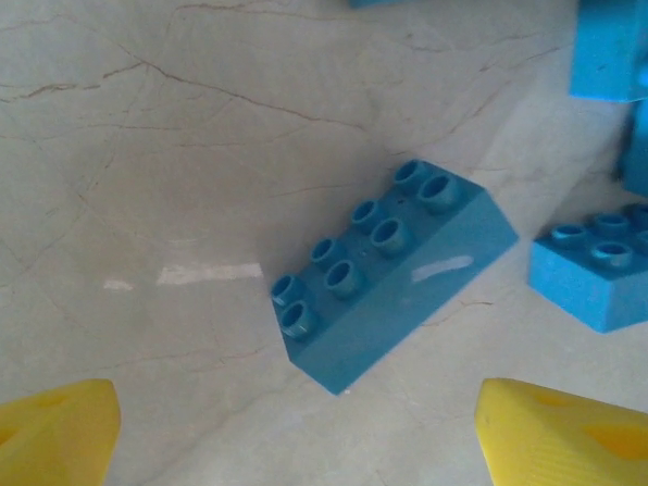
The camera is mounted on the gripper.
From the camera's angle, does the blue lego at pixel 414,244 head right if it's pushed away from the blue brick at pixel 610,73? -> no
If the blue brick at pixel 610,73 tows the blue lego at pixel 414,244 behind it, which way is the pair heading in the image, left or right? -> right
